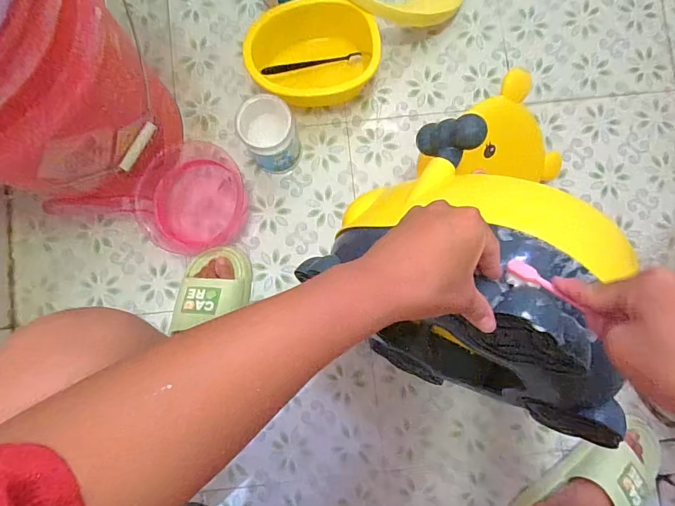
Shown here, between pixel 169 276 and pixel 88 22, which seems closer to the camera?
pixel 88 22

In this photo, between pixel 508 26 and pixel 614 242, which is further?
pixel 508 26

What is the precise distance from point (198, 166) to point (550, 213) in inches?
22.36

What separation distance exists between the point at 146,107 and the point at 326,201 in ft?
0.996

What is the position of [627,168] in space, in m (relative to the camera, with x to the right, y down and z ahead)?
(0.526, -0.154, 0.725)

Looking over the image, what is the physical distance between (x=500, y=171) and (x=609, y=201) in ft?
0.840

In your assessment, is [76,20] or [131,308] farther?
[131,308]

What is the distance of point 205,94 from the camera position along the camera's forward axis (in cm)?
76.1

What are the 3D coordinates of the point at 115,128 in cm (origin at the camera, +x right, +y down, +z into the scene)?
(-28.7, -16.1, 54.7)

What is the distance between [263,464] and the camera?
2.226ft

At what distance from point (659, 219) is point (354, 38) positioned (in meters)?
0.627

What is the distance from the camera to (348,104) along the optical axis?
0.741 m

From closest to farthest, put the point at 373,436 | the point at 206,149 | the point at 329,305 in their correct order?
the point at 329,305 < the point at 373,436 < the point at 206,149

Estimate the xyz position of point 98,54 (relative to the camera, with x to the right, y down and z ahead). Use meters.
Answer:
(-0.264, -0.220, 0.471)

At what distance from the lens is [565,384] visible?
16.15 inches

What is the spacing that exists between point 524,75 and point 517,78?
0.011m

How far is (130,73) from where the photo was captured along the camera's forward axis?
1.767ft

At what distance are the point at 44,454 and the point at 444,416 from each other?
63.0 centimetres

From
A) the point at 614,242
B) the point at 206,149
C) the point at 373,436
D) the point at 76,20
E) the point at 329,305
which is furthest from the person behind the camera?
the point at 206,149

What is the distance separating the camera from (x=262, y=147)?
612mm

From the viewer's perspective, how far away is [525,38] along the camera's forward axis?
2.485 feet

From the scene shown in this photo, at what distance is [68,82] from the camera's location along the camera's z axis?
0.446 meters

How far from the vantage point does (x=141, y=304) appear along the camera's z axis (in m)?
0.715
